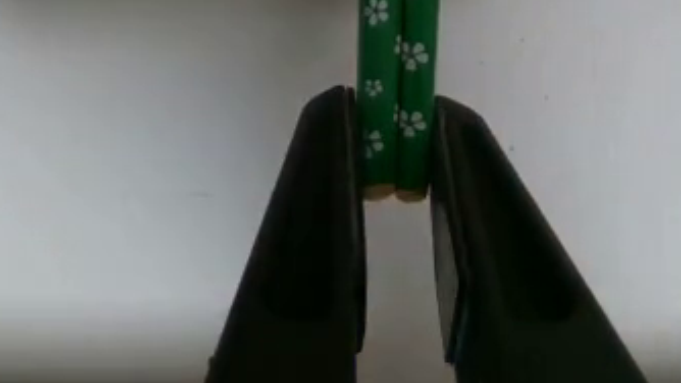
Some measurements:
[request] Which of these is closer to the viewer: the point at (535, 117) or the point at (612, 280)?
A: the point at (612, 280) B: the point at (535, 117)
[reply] B
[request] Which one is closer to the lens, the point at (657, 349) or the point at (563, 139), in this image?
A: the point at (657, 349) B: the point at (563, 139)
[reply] B
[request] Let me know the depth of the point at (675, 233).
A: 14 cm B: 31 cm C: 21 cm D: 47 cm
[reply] C
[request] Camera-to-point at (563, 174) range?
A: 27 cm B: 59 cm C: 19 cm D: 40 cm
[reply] C
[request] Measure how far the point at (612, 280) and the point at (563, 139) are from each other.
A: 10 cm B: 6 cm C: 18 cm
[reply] B
